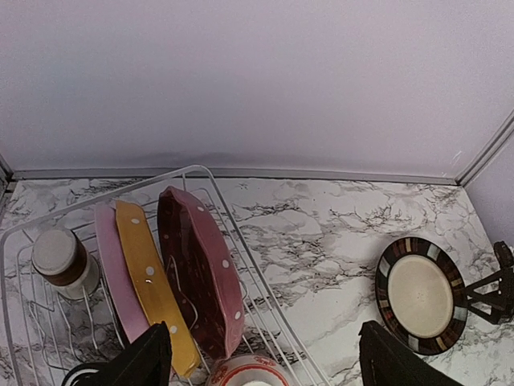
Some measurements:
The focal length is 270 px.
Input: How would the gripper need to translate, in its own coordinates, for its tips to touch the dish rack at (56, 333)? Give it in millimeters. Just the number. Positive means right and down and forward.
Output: (-298, +204, +112)
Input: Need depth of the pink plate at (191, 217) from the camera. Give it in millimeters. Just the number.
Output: 214
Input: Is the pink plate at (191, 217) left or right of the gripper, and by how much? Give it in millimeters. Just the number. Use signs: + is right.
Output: -59
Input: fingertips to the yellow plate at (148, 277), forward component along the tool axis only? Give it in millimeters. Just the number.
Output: 77
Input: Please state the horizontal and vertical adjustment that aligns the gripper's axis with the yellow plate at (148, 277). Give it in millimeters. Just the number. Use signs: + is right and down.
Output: (-83, +39)
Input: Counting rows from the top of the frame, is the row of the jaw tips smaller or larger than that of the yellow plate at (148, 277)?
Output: larger
